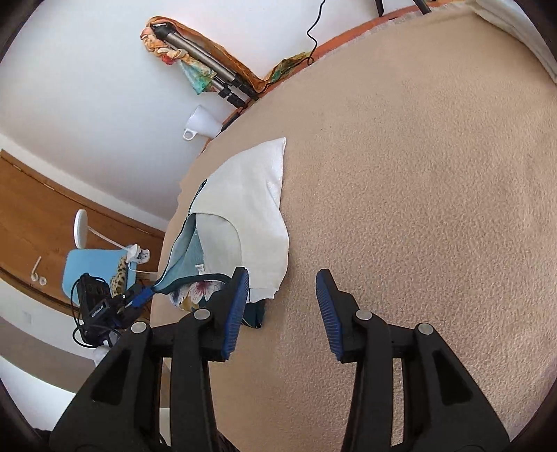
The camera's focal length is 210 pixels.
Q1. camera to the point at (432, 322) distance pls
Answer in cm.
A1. 8.5

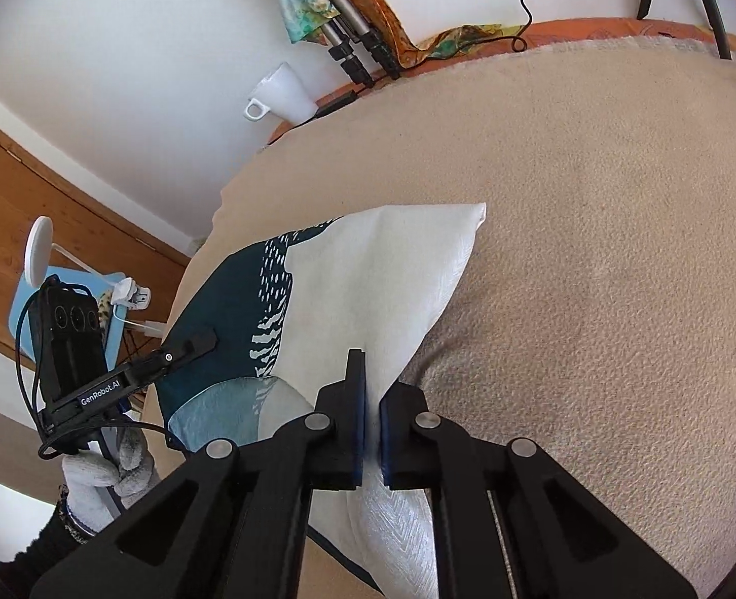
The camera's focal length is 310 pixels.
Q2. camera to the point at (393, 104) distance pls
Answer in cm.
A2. 28.1

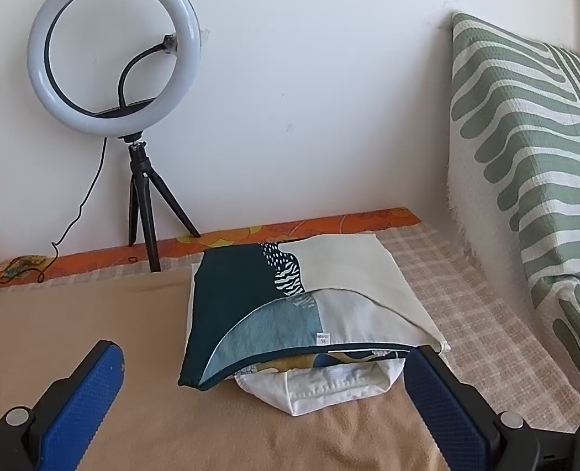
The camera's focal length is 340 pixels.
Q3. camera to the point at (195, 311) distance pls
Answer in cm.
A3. 34.6

